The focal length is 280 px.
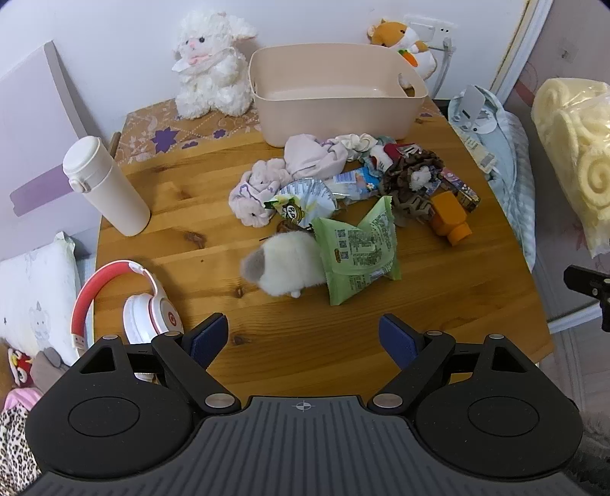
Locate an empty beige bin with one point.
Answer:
[332, 92]

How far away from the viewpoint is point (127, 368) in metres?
0.068

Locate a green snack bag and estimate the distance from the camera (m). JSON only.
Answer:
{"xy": [358, 252], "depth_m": 0.291}

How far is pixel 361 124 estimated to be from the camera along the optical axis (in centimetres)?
37.9

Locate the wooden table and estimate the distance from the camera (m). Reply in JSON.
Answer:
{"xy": [275, 336], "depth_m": 0.316}

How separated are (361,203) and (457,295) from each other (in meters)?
0.183

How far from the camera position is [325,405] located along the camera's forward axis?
0.060 metres

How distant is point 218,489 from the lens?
0.115 ft

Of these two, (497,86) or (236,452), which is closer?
(236,452)

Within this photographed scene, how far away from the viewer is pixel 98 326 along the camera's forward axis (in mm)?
313

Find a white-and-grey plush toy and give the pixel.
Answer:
(282,267)

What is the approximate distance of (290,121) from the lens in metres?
0.380

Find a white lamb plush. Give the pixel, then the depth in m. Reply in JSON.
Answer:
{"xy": [210, 65], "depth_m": 0.392}

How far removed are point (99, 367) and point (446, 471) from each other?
103mm

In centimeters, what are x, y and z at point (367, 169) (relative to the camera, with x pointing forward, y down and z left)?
(38.3, -11.9, -8.2)

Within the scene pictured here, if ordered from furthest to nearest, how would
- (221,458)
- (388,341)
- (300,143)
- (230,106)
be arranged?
(230,106) → (300,143) → (388,341) → (221,458)

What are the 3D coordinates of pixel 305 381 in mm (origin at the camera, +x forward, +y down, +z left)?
(291, 139, 3)

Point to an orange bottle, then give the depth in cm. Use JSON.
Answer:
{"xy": [450, 218], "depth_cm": 33.5}

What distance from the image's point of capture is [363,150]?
0.386 meters

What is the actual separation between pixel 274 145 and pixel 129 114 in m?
0.334

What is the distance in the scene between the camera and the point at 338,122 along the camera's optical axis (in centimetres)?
37.2

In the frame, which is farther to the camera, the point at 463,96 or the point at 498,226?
the point at 463,96

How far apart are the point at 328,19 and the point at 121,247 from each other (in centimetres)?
57.4
